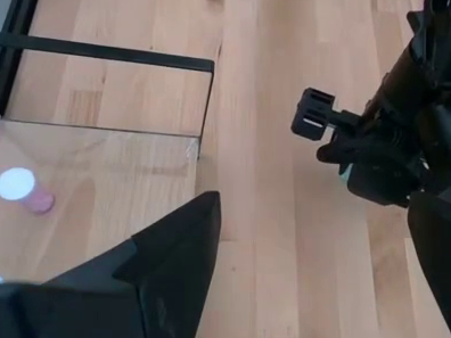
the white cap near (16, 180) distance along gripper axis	6.4 inches
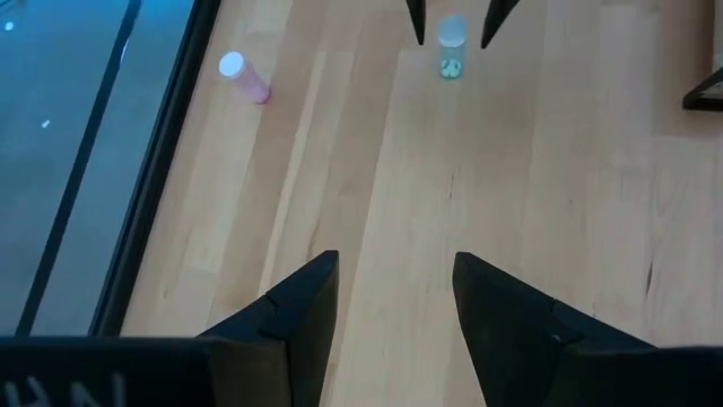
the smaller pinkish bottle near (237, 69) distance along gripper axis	11.0 inches
